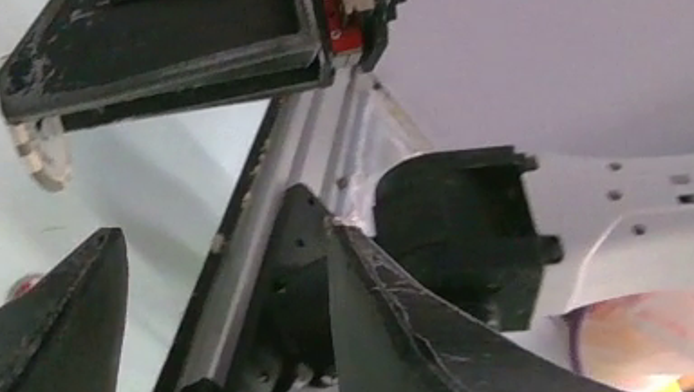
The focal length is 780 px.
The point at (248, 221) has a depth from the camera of 46 cm.
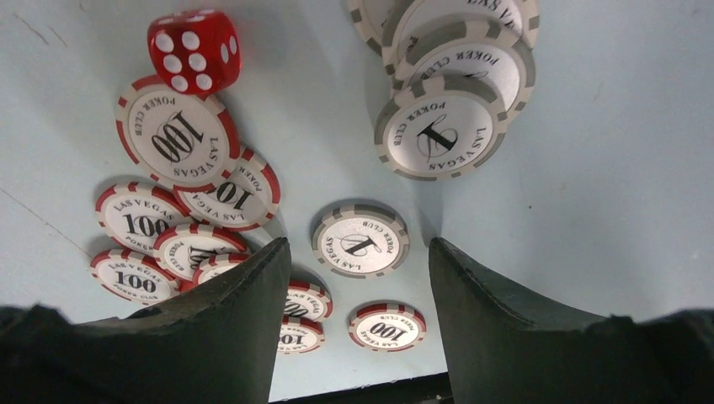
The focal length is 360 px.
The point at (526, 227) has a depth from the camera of 14 cm.
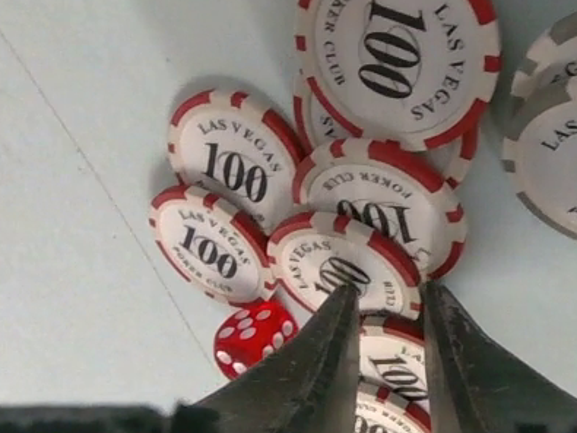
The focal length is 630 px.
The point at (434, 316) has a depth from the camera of 12 cm.
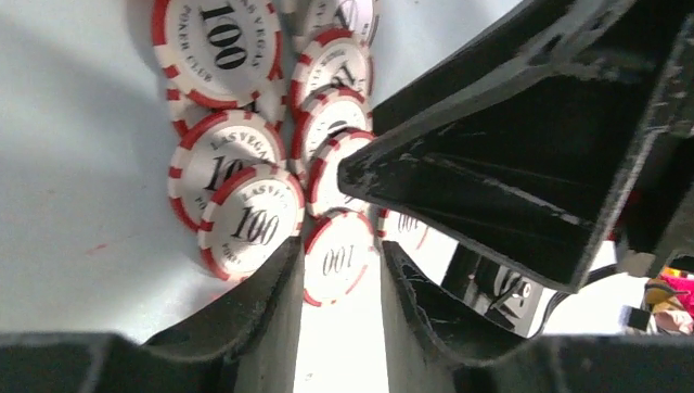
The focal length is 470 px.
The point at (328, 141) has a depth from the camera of 16 cm.
